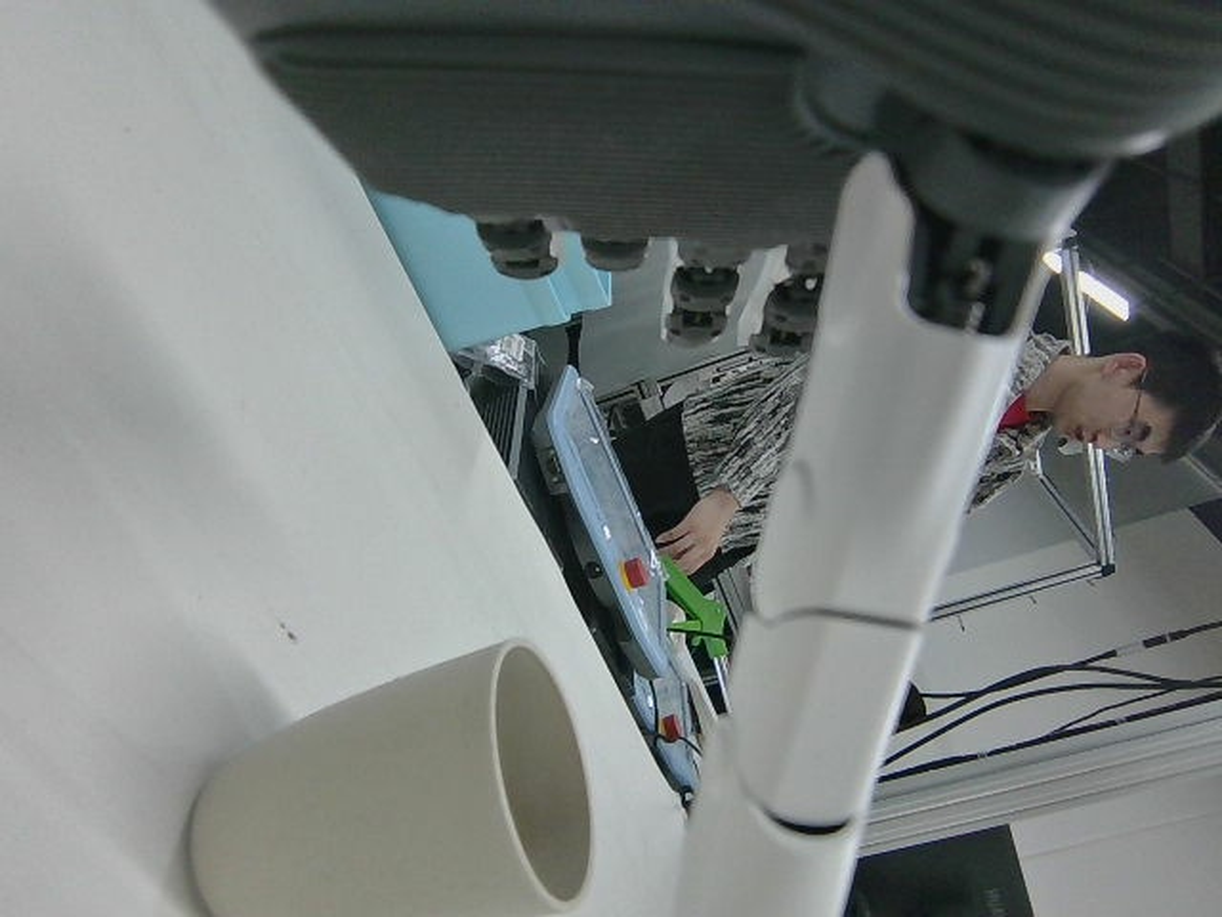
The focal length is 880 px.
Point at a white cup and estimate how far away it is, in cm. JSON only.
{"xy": [430, 793], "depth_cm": 23.1}
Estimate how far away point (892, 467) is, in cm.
8.7
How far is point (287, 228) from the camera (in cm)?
44.8
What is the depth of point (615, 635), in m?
0.853
